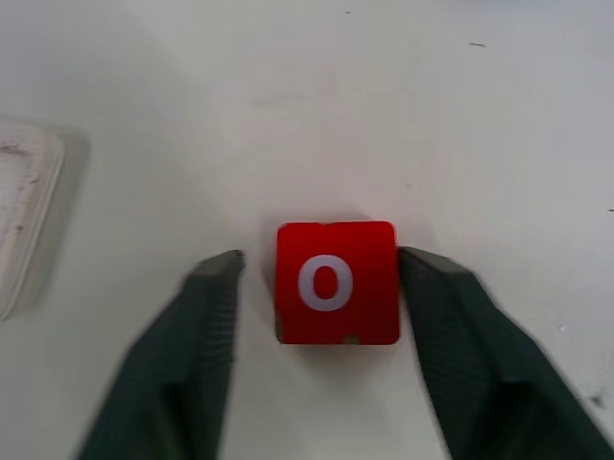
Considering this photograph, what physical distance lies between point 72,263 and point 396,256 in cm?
9.2

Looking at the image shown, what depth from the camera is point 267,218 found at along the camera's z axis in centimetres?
11.3

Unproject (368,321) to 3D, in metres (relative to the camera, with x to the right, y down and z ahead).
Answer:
(0.017, 0.023, 0.094)

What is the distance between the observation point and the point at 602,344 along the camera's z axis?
0.102m

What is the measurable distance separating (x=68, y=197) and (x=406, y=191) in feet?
0.333

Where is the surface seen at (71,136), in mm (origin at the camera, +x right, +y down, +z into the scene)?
(-73, -29, 118)

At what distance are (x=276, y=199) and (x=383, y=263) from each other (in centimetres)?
3.8

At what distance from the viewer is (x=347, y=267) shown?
96 millimetres

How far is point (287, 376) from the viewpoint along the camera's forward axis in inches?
3.99

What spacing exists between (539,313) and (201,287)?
9.2 cm

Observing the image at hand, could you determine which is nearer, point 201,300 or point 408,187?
point 201,300

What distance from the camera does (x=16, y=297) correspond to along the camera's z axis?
0.348ft

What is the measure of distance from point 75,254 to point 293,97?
0.266 ft

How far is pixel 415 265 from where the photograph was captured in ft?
0.300

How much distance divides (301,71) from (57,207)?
0.087m

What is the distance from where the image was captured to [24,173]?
111 millimetres

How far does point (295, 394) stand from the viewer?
0.100m

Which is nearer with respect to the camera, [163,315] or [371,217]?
[163,315]

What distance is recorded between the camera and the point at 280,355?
0.340 feet

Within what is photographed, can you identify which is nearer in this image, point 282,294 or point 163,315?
point 163,315

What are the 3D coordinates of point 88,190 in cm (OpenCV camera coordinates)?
(-6.5, -1.2, 11.4)
